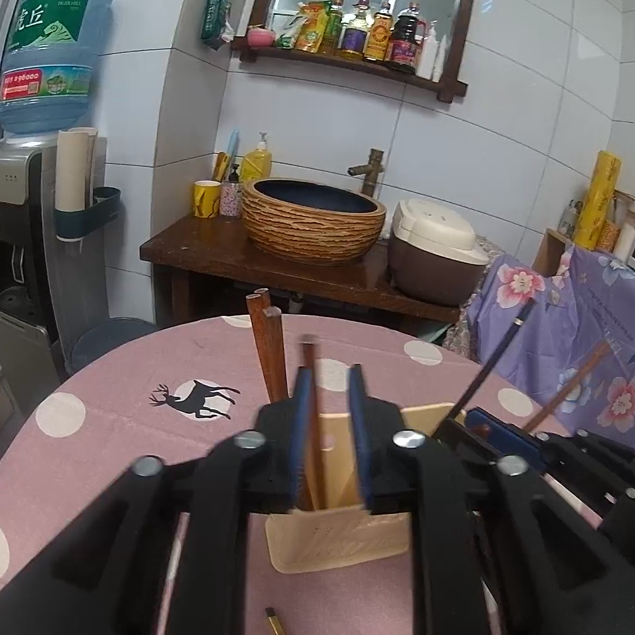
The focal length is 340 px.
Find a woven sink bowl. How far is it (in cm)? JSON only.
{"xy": [312, 221], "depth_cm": 72.6}
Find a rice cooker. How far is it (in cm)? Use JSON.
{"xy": [432, 250], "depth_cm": 68.5}
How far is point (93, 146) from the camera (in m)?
0.513
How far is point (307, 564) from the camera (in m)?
0.216
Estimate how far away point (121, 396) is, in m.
0.344
